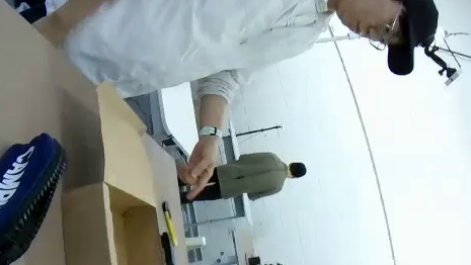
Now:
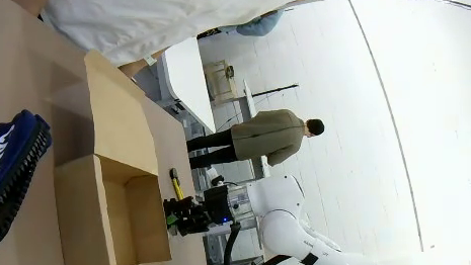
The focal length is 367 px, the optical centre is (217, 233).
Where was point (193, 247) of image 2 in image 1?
out of view
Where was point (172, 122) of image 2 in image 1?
[167, 158]
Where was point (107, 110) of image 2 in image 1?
[115, 141]
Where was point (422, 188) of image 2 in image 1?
[401, 229]
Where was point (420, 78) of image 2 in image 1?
[402, 121]
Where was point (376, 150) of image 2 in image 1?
[356, 191]
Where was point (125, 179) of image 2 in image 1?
[124, 209]
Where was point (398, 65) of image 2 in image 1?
[380, 108]
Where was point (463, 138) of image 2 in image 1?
[442, 179]
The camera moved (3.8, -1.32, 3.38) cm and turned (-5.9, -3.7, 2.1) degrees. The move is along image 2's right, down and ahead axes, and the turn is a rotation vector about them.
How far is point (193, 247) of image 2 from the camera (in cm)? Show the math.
Same point in image 1: out of view, so can't triangulate
Depth ≈ 115.5 cm
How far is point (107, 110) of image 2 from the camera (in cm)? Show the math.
Same point in image 1: (115, 141)
Lens distortion: too large to triangulate
Depth ≈ 59.5 cm
